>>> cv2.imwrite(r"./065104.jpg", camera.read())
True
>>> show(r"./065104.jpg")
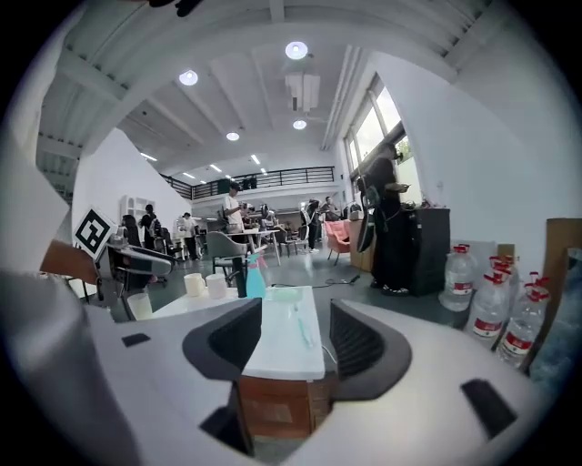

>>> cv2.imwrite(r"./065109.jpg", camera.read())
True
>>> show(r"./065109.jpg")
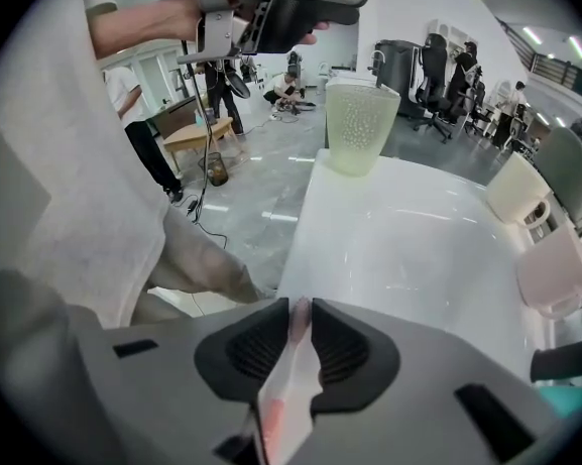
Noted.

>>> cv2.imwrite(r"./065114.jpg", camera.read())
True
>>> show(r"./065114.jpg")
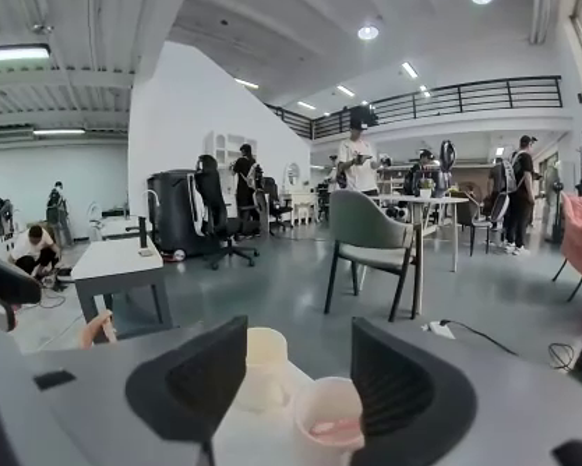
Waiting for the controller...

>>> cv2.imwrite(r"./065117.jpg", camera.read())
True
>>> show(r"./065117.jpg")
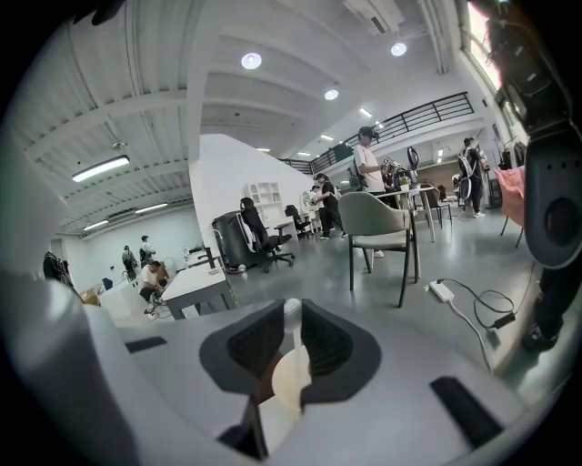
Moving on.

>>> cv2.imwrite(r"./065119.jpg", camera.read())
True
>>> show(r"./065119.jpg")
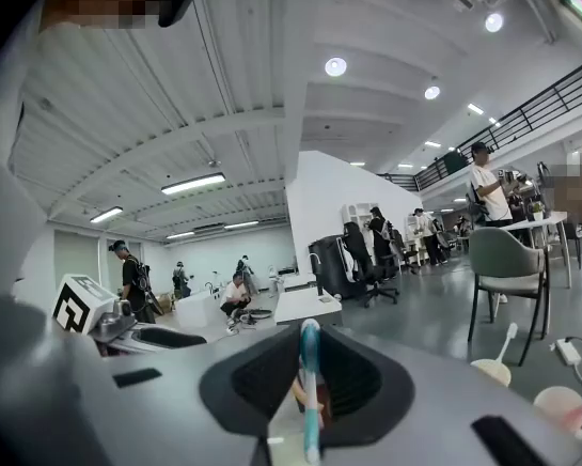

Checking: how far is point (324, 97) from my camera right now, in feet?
It's 15.6 ft away.
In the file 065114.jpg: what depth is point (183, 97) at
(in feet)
It's 9.8 ft away.
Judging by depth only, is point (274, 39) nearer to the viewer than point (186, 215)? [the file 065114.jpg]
No.
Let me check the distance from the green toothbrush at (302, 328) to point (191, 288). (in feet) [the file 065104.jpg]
Around 1.8 ft, point to point.
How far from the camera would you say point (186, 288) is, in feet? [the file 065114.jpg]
5.5 ft from the camera.
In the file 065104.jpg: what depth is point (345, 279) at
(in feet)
Somewhere near 5.9 ft.
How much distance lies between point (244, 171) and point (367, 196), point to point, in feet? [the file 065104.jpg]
22.7 ft or so.
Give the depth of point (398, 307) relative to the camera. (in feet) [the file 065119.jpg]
5.1 ft or so.
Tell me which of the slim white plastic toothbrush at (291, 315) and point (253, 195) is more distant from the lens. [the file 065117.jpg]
That's point (253, 195).
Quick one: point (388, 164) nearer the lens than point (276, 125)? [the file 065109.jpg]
Yes.
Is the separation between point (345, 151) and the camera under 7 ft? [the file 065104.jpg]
No.
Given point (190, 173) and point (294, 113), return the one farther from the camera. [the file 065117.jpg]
Point (294, 113) is the farther one.
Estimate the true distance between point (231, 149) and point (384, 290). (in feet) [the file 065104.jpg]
Approximately 26.1 ft.
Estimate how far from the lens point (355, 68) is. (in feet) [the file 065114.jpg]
I'd say 17.4 ft.
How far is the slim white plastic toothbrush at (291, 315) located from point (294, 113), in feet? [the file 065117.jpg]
Looks like 27.2 ft.
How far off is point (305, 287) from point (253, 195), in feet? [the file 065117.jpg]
About 10.0 ft, straight-line.
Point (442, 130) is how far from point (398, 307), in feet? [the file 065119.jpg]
roughly 23.9 ft
